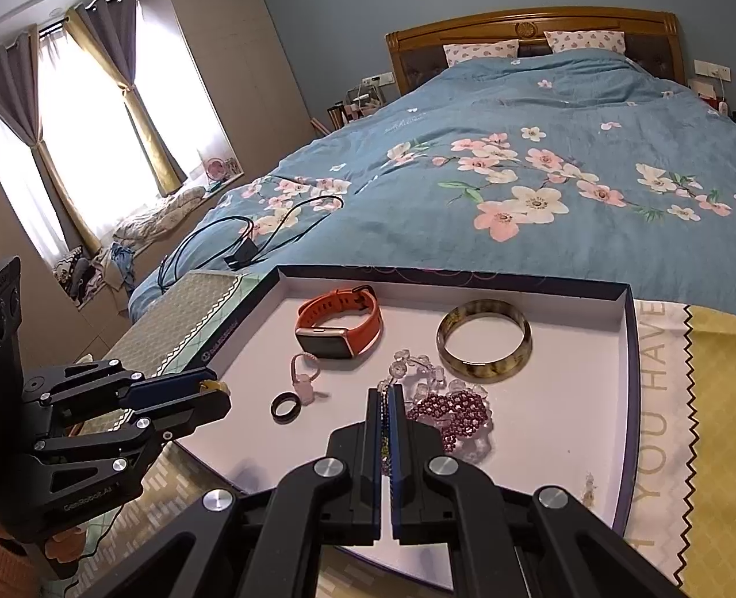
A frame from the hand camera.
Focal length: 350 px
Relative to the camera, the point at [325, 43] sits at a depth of 213 centimeters.
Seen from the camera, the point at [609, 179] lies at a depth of 51 centimeters.
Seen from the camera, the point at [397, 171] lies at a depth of 64 centimeters.
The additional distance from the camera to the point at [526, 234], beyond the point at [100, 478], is 30 centimeters.
